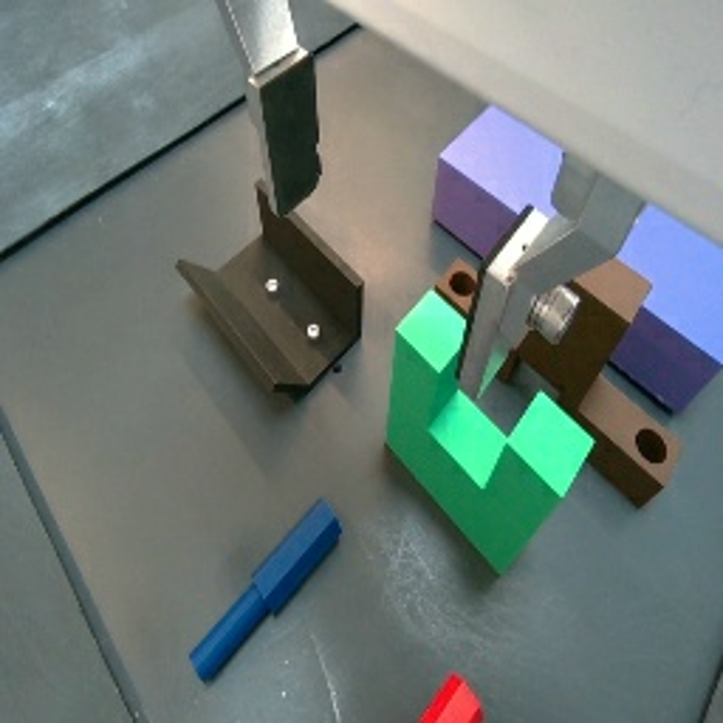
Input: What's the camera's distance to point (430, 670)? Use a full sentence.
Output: Looking through the camera, point (430, 670) is about 252 millimetres away.
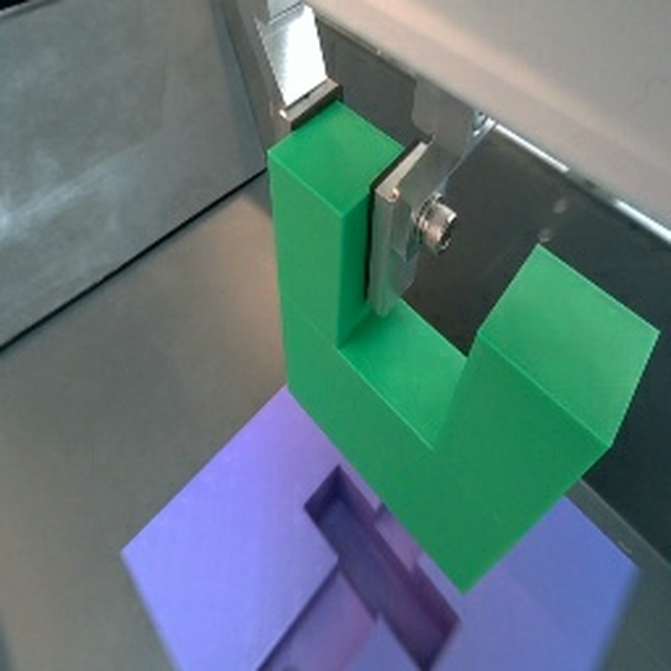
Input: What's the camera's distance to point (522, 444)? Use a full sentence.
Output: Looking through the camera, point (522, 444) is about 101 millimetres away.
